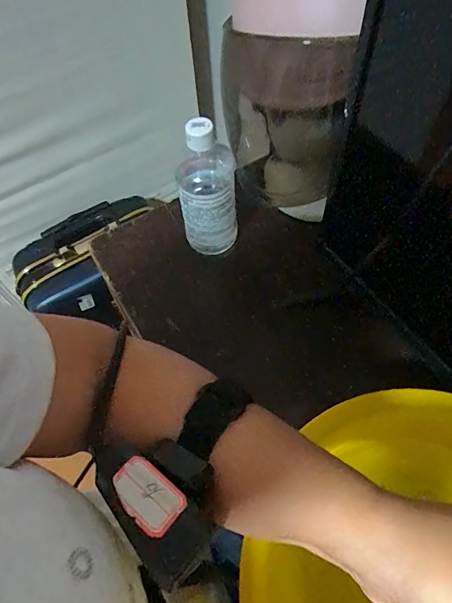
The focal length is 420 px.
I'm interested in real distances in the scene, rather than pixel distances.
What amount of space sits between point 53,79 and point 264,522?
822 mm

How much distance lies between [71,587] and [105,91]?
90.5cm

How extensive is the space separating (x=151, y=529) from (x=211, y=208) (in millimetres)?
368

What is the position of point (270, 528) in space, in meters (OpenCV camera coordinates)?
(0.023, 0.118, 0.219)

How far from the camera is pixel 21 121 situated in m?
0.78

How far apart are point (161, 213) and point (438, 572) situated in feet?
1.67

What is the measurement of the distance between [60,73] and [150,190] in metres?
0.36

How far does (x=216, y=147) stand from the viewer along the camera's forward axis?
49.8 cm

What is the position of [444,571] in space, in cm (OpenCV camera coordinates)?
(9.2, 11.4, 17.7)

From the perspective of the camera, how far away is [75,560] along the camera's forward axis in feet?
0.57

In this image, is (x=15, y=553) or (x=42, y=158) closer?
(x=15, y=553)

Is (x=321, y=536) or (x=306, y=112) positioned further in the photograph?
(x=306, y=112)

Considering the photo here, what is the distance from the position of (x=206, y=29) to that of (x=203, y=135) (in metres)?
0.61

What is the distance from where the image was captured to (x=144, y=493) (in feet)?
0.67

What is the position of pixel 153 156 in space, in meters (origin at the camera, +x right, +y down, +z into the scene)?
(-0.166, -0.331, 0.961)

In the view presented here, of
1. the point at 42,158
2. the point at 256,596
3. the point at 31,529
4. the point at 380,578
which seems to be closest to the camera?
the point at 31,529

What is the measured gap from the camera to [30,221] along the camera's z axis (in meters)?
0.94

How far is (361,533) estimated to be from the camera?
0.643 feet

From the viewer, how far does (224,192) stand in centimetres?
47.7

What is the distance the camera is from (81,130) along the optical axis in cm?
84.8

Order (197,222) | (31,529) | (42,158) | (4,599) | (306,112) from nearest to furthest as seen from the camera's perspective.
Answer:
(4,599)
(31,529)
(306,112)
(197,222)
(42,158)

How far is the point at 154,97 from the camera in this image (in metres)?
0.93

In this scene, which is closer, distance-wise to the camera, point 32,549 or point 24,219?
point 32,549
